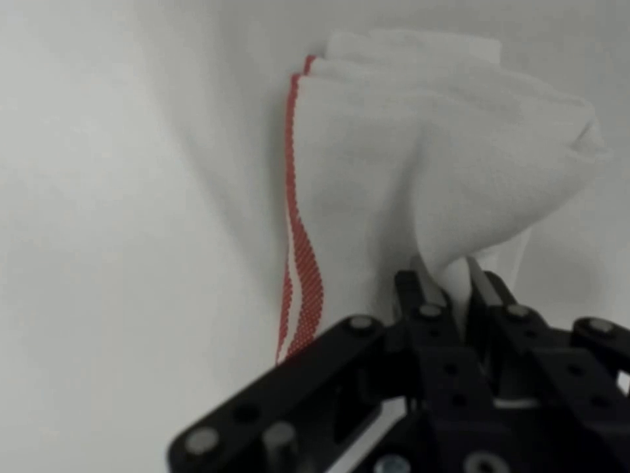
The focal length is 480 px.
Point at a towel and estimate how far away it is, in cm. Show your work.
Pixel: (442, 148)
Endpoints: (285, 193), (564, 202)
Apparent size = √((564 − 285)² + (202 − 193)²) = 279 px
Physical size ≈ 9.1 cm
Distance from the camera = focal length × physical size ÷ apparent size = 480 × 9.1 ÷ 279 = 15.7 cm
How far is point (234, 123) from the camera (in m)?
0.19
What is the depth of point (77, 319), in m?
0.22
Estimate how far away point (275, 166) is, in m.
0.19
